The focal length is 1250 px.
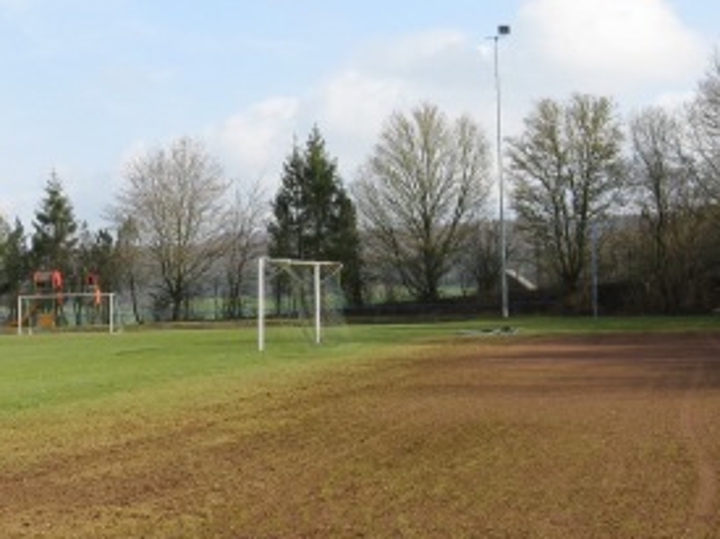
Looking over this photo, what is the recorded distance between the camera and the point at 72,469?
44.5 ft

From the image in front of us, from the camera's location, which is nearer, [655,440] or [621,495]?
[621,495]

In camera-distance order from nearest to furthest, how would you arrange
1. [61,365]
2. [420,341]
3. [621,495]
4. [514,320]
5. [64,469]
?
[621,495] < [64,469] < [61,365] < [420,341] < [514,320]

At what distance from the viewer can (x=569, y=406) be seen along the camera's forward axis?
20.0 m

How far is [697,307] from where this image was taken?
79.5 metres

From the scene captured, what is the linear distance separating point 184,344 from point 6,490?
36.2 meters

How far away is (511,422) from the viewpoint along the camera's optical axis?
17825 mm

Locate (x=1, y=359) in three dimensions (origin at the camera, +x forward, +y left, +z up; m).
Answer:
(38.47, 11.31, -2.84)

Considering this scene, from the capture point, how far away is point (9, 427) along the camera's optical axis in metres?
18.0

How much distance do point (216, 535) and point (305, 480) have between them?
9.65ft

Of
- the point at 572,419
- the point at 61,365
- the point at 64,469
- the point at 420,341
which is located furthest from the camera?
the point at 420,341

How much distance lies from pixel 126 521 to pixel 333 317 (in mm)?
60148

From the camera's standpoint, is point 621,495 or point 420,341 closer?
point 621,495

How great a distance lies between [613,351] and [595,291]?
43477mm

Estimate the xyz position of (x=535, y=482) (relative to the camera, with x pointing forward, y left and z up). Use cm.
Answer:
(1233, -172, -210)

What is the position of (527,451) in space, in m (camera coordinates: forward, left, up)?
(14.69, -1.95, -2.14)

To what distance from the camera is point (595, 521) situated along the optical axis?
1022cm

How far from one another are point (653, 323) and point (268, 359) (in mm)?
32017

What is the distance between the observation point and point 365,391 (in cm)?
2447

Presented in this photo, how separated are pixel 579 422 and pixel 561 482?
544cm

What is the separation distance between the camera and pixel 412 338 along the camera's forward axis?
51086 mm

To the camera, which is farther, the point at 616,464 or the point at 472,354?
the point at 472,354

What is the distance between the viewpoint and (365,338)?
5187cm
